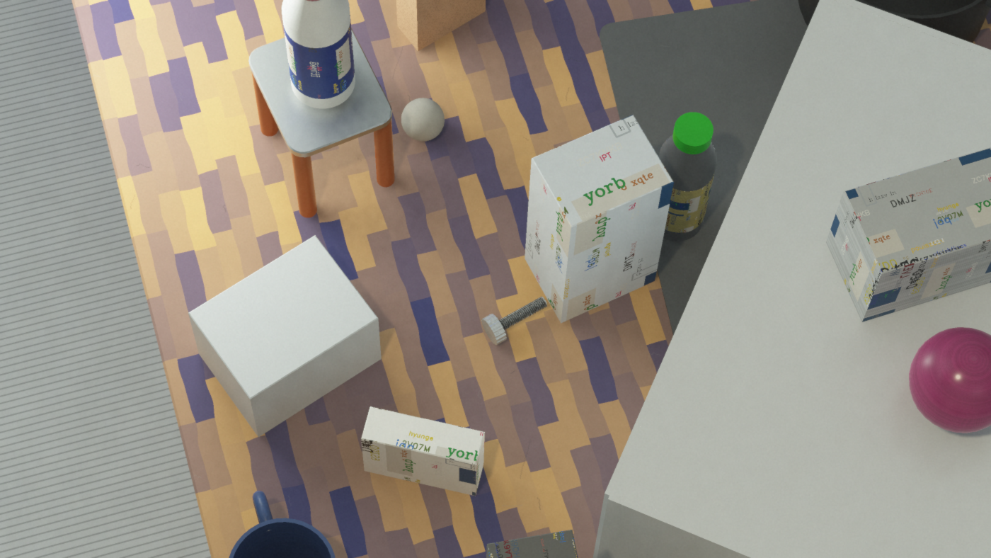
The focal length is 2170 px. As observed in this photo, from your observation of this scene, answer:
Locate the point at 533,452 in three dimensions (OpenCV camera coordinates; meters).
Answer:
(0.030, 0.136, 1.708)

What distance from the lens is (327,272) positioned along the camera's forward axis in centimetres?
168.5

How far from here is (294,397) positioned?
1690mm

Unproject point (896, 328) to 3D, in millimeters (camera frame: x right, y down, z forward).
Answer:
(270, 34, 1461)

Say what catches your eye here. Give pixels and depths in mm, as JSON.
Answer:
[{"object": "bottle", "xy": [689, 174], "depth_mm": 1691}]

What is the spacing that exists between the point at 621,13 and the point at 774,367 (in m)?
0.53

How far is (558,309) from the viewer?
1742mm

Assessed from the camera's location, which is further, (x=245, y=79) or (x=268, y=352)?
(x=245, y=79)

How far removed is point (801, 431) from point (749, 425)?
3.4cm

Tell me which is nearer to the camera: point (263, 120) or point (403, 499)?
point (403, 499)

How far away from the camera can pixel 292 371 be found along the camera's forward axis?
1.65 metres

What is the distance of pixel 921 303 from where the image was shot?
146.8 centimetres

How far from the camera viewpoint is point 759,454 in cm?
142.0

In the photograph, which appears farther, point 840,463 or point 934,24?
point 934,24

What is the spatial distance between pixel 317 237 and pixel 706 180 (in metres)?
0.33

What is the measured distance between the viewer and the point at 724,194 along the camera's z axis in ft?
5.93

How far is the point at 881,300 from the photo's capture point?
4.718 feet

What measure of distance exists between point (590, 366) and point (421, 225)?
7.32 inches
